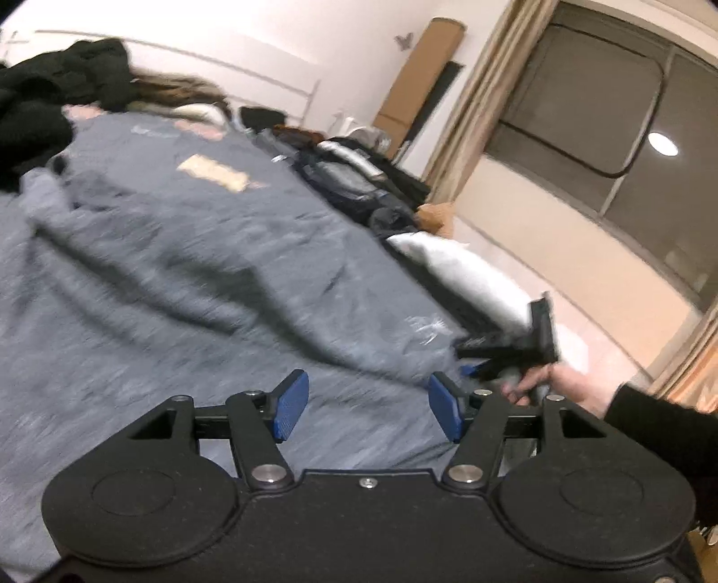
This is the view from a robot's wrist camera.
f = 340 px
1. By how much does the camera's distance to pixel (x=314, y=120) exceed its distance to pixel (x=640, y=278)? Roughly is fine.
0.71 m
2. How much farther from the viewer is pixel (x=263, y=159) than pixel (x=206, y=404)? Roughly is fine.
0.86 m
3. Identify the one closer to the camera: pixel (x=425, y=147) or pixel (x=504, y=192).
Pixel (x=504, y=192)
4. how far is it pixel (x=504, y=192) to pixel (x=206, y=404)
Roughly is fine.
1.74 m
5. what is distance between pixel (x=425, y=147) and pixel (x=263, y=159)
Roughly is fine.
1.16 m
6. Find the distance between pixel (x=320, y=338) and the camera. Roughly is fine.
0.32 m
